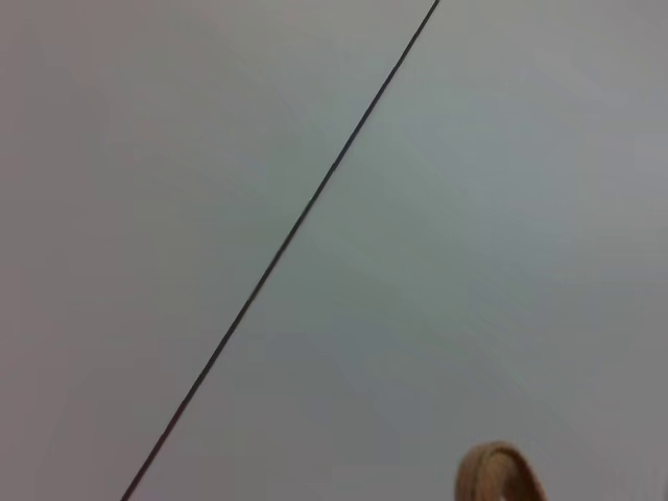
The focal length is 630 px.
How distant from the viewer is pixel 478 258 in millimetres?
479

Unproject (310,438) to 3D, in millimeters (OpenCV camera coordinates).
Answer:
(-10, 115, 395)

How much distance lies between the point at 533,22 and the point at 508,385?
0.311 meters

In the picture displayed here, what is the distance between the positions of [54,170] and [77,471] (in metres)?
0.173

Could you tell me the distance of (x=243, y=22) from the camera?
453mm

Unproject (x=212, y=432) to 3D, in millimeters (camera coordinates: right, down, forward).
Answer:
(-67, 105, 374)

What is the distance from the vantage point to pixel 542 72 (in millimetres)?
543

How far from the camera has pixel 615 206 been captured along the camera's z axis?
21.66 inches

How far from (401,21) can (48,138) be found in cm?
27.7

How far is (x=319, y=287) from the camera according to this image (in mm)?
421

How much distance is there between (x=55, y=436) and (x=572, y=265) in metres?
0.396

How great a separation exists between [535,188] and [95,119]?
33.6cm

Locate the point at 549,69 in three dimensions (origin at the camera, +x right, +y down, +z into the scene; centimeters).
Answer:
(18.9, -15.7, 54.6)

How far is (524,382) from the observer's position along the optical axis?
473mm

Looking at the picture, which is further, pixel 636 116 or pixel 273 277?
pixel 636 116

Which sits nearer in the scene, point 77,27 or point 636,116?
point 77,27

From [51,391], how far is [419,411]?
22.9cm

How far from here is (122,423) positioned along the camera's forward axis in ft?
1.180

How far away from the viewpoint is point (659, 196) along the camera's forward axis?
56.8cm

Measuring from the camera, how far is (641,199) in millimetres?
561
